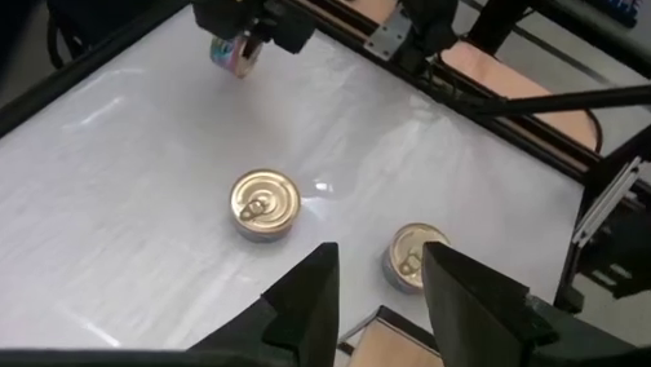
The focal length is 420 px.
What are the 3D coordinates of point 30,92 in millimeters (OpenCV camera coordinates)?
(-387, -119, 559)

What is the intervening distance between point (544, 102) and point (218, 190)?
489 mm

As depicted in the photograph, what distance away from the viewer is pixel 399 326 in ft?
1.116

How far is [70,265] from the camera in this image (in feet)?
1.554

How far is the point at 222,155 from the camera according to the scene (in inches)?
22.78

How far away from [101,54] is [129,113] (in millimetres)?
105

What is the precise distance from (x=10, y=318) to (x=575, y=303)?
68.7cm

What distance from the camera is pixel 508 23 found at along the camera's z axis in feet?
3.031

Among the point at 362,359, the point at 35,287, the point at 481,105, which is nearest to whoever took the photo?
the point at 362,359

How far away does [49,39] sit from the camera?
4.393 ft

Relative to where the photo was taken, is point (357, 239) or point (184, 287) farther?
point (357, 239)

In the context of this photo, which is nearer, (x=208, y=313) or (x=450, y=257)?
(x=450, y=257)

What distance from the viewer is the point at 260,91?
0.646 metres

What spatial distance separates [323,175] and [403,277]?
0.184 m

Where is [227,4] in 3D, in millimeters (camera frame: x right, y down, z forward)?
(-105, -193, 457)

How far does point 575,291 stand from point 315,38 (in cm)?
56.7

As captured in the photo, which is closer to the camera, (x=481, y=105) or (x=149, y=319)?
(x=149, y=319)

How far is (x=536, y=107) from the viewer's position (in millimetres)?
625

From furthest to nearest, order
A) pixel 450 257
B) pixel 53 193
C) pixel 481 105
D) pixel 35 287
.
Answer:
pixel 481 105 > pixel 53 193 > pixel 35 287 > pixel 450 257

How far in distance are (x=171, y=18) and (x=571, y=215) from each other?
2.329 ft

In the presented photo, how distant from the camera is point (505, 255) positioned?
586mm

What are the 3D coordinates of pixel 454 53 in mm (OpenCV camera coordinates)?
(240, -242, 777)

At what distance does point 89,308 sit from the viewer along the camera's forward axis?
0.456 m
